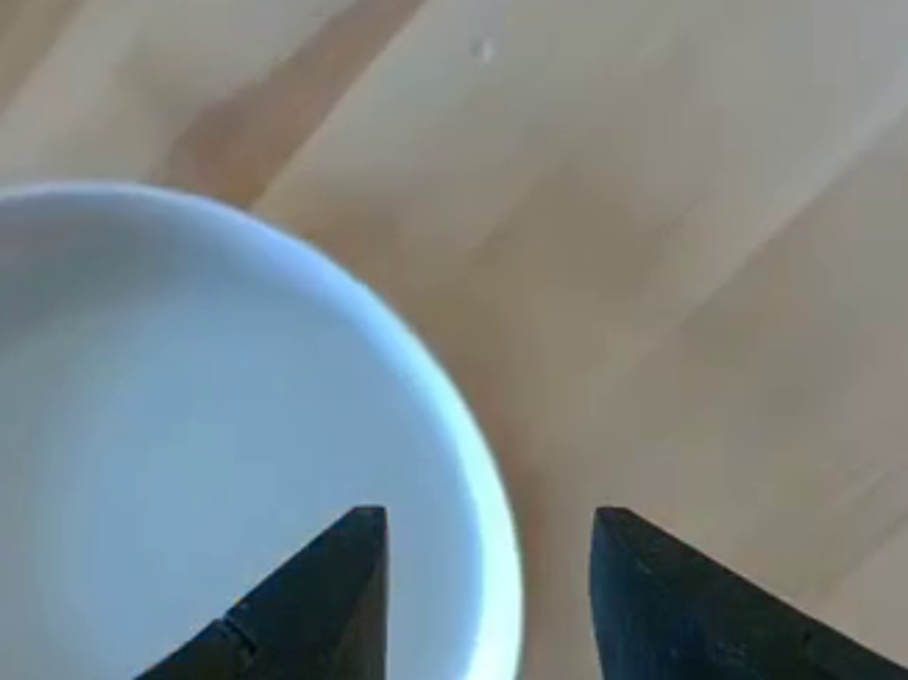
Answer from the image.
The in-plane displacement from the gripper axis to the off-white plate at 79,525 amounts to 9.7 cm left and 5.5 cm down.
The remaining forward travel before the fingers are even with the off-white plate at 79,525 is 10.8 cm.
